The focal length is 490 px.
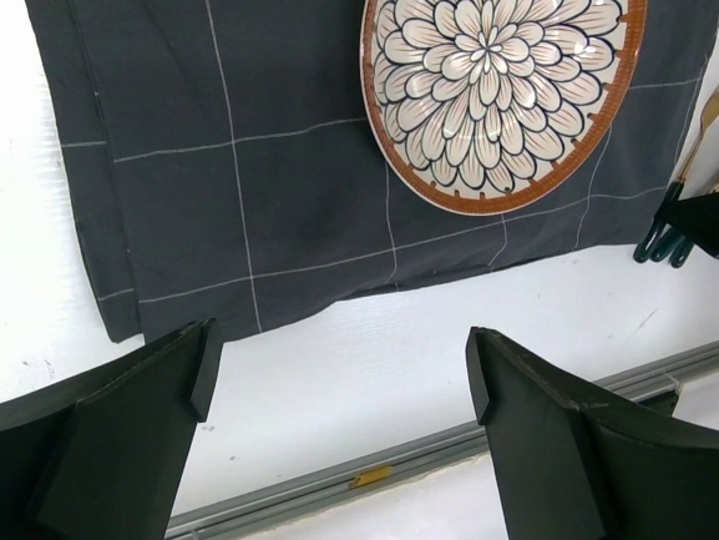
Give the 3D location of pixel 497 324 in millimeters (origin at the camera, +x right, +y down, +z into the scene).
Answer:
(128, 51, 451)

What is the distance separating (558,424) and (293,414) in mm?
337

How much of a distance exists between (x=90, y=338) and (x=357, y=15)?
253 mm

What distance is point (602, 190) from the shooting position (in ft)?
1.35

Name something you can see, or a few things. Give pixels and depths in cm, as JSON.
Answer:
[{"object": "plate", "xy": [504, 85], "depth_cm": 33.5}]

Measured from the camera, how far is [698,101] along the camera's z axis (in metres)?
0.43

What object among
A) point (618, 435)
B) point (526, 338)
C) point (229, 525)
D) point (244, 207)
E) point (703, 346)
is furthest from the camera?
point (703, 346)

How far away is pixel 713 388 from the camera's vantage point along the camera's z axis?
2.223ft

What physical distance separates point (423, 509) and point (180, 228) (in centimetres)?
40.3

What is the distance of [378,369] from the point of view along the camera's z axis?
41.4 cm

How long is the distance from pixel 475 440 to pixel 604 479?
481mm

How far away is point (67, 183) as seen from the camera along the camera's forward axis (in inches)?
10.32

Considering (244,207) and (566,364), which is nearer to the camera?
(244,207)

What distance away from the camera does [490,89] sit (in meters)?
0.33

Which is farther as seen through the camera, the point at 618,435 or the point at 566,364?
the point at 566,364

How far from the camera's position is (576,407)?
0.08m

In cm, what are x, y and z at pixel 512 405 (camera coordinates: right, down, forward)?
(3.5, 3.1, 11.2)

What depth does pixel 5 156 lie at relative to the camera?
24.7 centimetres
